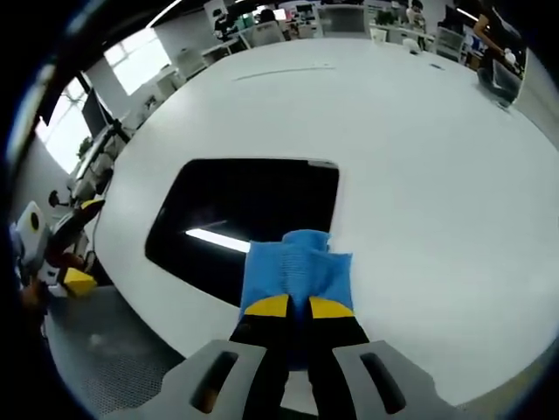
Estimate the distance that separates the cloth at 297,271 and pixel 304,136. Approximately 17.5 cm
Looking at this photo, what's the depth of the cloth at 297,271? Approximately 11.1 cm
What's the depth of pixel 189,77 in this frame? Approximately 228.1 cm
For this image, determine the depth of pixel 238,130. Approximately 26.1 cm
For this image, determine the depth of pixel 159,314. Approximately 14.8 cm
